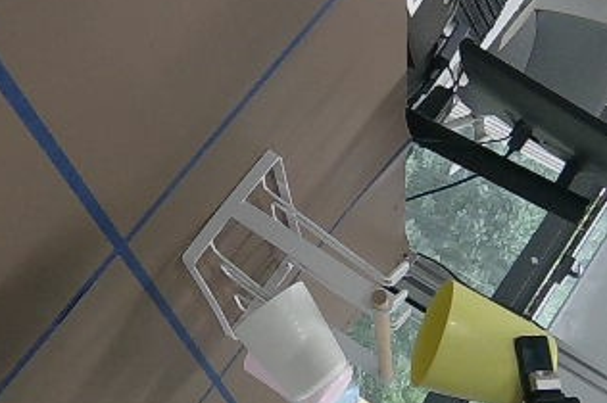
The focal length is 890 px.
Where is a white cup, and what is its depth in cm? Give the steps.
Location: (289, 338)
Edges: (265, 302), (321, 389)
Apparent size = √((321 − 265)² + (389 − 302)²) = 103 px
Real size ≈ 8.7 cm
Depth = focal length × real size / apparent size = 890 × 8.7 / 103 = 75.2 cm
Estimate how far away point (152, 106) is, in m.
0.62
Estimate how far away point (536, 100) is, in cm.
103.1
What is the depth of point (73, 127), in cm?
56.0
